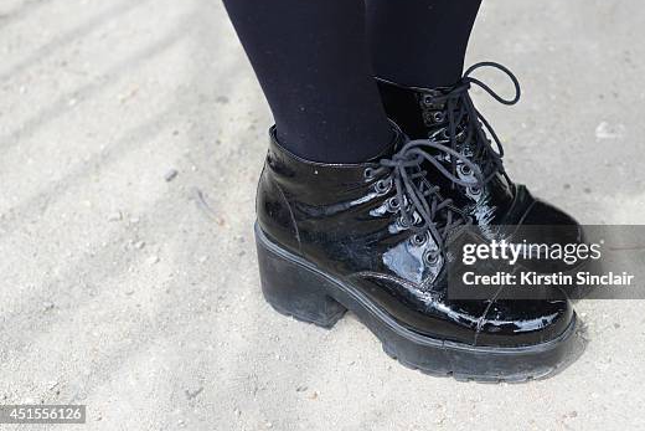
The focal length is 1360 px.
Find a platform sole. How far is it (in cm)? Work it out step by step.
Location: (395, 337)
Endpoints: (261, 277), (551, 374)
Apparent size = √((551 - 261)² + (374 - 277)²) = 306 px
Real size ≈ 22.8 cm
Distance from the camera = focal length × real size / apparent size = 1360 × 22.8 / 306 = 101.3 cm
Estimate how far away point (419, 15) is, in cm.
100.1
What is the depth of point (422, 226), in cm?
98.7
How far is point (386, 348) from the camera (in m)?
1.032
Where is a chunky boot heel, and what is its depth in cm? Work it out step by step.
Location: (295, 290)
Endpoints: (256, 246), (335, 322)
Apparent size = √((335 - 256)² + (322 - 246)²) = 110 px
Real size ≈ 8.4 cm
Distance from the camera = focal length × real size / apparent size = 1360 × 8.4 / 110 = 103.9 cm
